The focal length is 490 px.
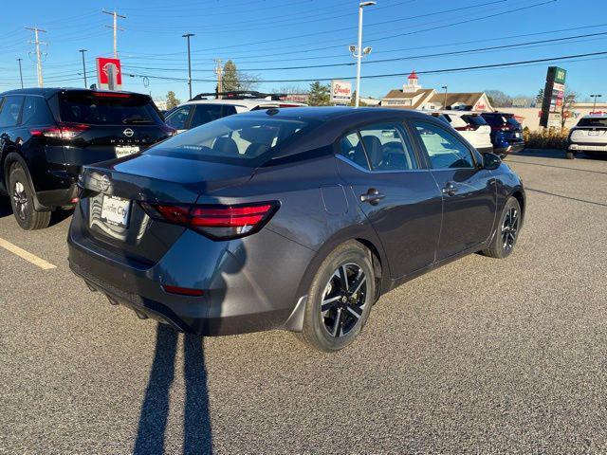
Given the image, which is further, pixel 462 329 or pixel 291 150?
pixel 462 329

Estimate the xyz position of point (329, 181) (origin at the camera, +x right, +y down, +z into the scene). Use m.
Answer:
(0.16, -0.28, 3.03)

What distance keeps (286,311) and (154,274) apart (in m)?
0.77

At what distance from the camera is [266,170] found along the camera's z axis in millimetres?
2832

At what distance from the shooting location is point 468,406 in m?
2.69

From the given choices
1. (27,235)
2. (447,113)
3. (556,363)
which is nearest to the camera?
(556,363)

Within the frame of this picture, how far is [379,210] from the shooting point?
3303 mm

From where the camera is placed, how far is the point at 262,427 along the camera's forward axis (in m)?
2.48

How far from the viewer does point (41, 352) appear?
10.3ft

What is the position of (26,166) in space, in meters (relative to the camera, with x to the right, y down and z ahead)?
(-3.13, -0.69, 5.54)

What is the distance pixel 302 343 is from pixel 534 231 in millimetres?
4719

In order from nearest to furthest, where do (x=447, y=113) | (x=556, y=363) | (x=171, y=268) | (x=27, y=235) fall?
(x=171, y=268), (x=556, y=363), (x=27, y=235), (x=447, y=113)

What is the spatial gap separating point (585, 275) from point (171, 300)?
4205mm

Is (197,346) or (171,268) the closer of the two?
(171,268)

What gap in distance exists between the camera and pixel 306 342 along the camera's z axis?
3.11m

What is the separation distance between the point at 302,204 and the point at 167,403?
131 cm

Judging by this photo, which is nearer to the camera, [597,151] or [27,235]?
[27,235]

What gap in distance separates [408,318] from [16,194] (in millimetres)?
4925

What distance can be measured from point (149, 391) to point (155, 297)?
0.54 m

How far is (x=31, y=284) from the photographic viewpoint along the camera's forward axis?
4234mm

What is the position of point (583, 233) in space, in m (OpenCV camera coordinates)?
(3.81, 0.08, 6.68)

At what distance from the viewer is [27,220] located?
5.86 metres

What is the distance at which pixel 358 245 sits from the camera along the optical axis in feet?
10.6
